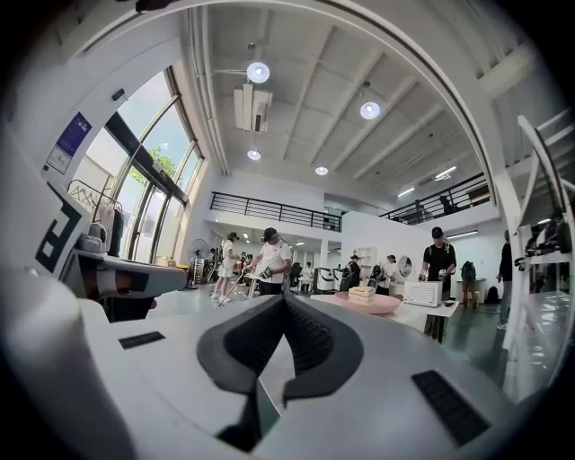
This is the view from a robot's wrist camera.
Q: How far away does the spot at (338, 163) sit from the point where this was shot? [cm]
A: 559 cm.
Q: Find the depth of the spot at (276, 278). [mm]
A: 1932 mm.
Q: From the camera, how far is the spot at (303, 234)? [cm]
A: 581 cm.
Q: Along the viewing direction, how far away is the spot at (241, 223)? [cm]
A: 550 cm.
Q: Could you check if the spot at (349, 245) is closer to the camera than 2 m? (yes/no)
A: No.
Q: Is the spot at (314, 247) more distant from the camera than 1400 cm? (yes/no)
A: No.
